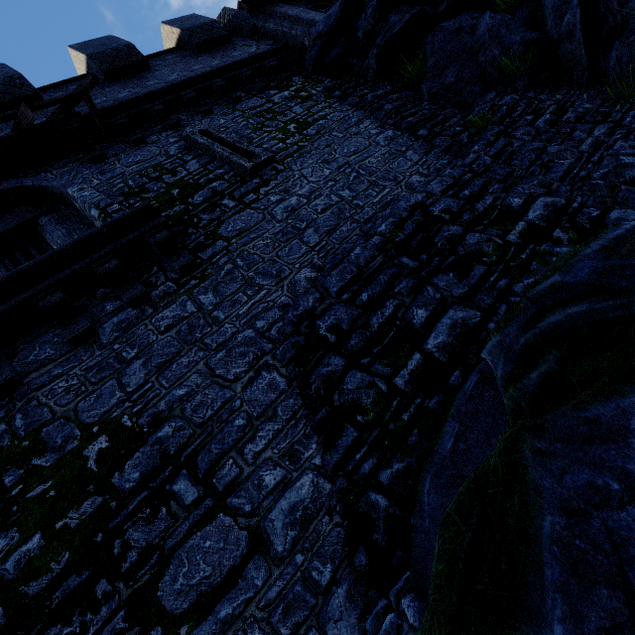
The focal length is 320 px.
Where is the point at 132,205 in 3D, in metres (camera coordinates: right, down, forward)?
(-3.64, -2.19, 6.24)

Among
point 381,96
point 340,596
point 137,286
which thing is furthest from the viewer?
point 381,96

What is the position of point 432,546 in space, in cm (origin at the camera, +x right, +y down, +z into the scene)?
(95, 189, 262)

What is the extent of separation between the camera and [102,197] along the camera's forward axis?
6070mm

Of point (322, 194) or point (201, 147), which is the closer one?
point (322, 194)

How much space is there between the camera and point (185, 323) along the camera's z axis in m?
4.63

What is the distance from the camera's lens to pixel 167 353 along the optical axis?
171 inches

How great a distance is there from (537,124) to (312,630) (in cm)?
939

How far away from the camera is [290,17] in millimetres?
12875

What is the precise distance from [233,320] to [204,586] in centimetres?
299

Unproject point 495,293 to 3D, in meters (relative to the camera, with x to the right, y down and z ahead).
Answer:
(2.36, -0.32, 4.20)

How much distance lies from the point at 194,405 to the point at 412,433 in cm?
260

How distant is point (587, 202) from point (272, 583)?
674 centimetres

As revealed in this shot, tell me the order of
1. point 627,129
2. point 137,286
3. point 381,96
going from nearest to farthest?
point 137,286 → point 627,129 → point 381,96

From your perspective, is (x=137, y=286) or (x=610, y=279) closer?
(x=610, y=279)

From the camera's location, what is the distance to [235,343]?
443 cm

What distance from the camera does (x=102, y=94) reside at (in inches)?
326

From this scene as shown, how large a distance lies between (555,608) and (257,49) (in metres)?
13.5

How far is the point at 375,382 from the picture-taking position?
382cm

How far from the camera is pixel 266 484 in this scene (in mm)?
3428

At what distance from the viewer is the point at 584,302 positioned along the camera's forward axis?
6.95 ft

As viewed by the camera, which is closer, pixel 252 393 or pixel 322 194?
pixel 252 393

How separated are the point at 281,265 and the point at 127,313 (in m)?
2.44
